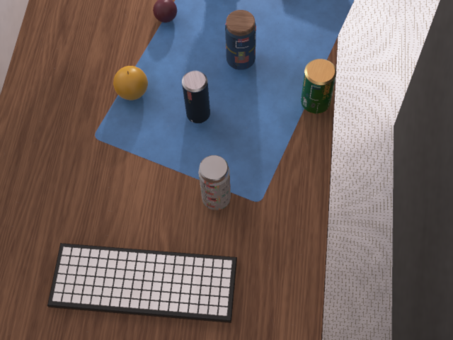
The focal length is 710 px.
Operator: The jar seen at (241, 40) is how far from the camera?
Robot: Its depth is about 152 centimetres.
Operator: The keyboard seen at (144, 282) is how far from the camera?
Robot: Its depth is about 139 centimetres.
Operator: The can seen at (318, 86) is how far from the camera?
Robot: Its depth is about 147 centimetres.
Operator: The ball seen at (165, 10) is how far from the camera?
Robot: Its depth is about 165 centimetres.
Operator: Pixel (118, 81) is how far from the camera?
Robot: Its depth is about 155 centimetres.
